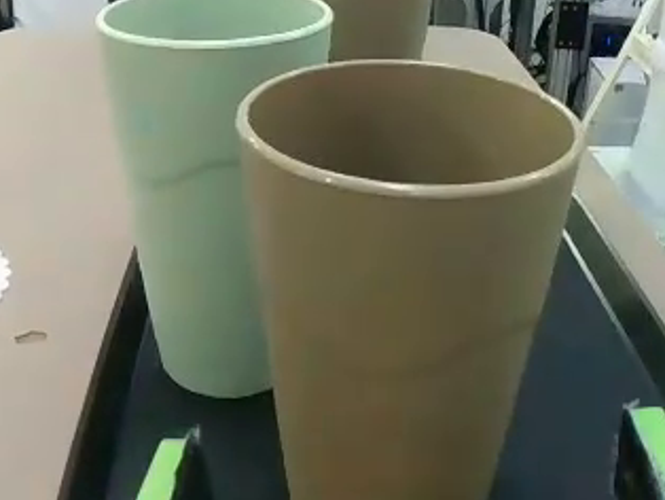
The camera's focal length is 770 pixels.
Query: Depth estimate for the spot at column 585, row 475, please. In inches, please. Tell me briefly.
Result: Estimated at 10.8 inches.
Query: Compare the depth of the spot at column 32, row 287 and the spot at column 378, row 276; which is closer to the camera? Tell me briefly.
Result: I'd say the spot at column 378, row 276.
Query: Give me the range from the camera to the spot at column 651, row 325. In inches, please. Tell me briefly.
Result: The depth is 13.6 inches.
